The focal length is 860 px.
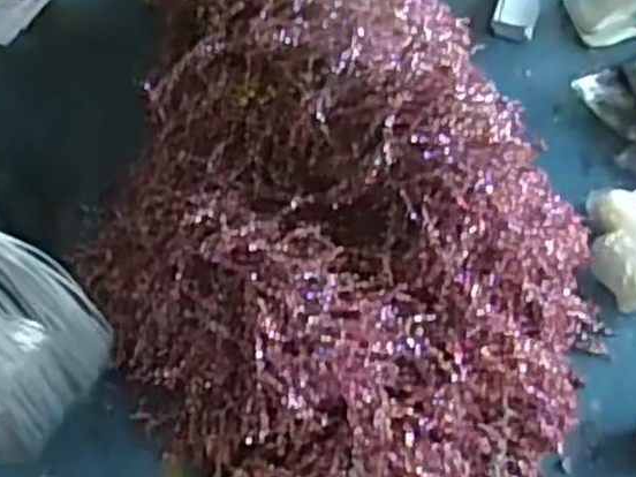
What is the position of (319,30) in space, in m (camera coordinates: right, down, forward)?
(0.001, -0.208, 0.863)

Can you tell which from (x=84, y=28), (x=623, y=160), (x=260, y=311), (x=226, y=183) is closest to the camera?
(x=260, y=311)

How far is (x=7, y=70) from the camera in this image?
3.578ft

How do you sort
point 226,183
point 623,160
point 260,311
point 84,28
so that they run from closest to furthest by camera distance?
point 260,311
point 226,183
point 623,160
point 84,28

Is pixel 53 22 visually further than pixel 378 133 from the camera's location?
Yes

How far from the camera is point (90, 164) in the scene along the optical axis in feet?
3.25

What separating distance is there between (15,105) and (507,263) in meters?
0.63

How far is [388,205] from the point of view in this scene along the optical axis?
0.78 meters

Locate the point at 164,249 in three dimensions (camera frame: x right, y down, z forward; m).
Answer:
(-0.144, 0.010, 0.805)

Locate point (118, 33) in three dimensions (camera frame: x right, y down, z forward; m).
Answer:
(-0.266, -0.272, 1.134)

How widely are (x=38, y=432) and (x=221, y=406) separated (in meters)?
0.28

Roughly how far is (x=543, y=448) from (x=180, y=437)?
32.7cm

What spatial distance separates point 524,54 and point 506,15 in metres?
0.06

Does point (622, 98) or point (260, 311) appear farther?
point (622, 98)

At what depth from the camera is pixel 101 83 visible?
3.523ft

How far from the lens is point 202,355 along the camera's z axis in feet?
2.51

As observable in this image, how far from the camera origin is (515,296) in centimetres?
80.5

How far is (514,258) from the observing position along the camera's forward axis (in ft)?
2.56

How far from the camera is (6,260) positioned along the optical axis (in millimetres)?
425

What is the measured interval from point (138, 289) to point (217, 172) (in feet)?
0.48

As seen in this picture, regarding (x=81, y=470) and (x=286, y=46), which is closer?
(x=81, y=470)

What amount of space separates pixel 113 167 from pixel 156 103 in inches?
4.89

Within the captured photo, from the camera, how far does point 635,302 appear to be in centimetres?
88.0
